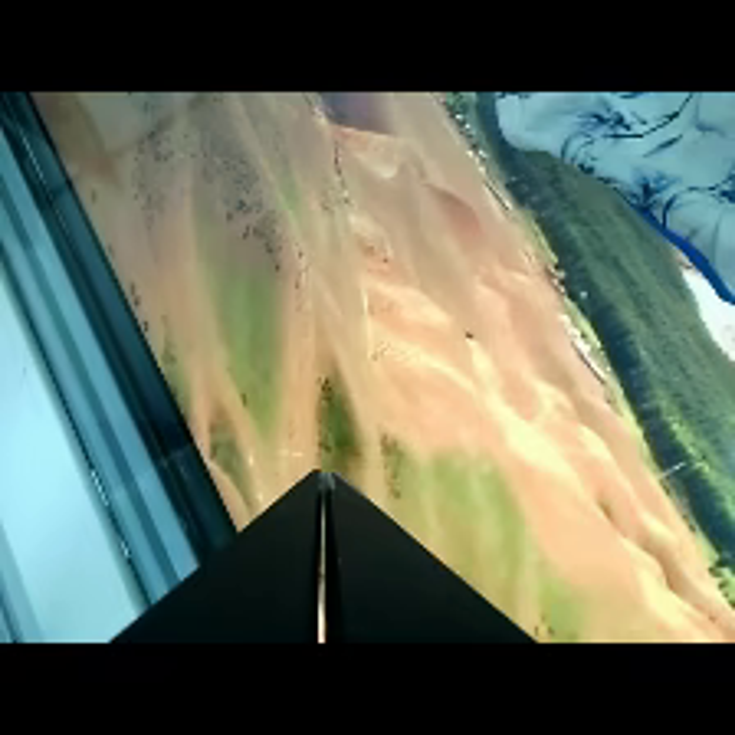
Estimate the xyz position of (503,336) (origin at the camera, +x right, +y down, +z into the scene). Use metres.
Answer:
(0.114, -0.045, 0.465)

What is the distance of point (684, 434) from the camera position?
418 mm

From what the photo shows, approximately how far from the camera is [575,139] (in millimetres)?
486

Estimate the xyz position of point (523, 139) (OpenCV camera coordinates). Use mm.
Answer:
(135, -177, 496)

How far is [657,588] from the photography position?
405mm

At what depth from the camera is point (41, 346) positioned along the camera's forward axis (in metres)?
0.536

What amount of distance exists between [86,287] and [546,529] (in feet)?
1.153

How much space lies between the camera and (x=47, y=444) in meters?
0.512

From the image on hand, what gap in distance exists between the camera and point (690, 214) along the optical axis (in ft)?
1.476

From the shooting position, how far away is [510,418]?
44.8 centimetres

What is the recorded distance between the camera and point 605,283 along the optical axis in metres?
0.454

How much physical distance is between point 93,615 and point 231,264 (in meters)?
0.245

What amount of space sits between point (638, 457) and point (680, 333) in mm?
77

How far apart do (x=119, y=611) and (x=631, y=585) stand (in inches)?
11.88

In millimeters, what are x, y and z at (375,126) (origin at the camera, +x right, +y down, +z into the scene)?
(39, -196, 523)

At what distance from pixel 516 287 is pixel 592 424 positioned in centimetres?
9.8

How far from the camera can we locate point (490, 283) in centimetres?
47.5

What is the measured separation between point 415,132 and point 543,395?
0.205 m
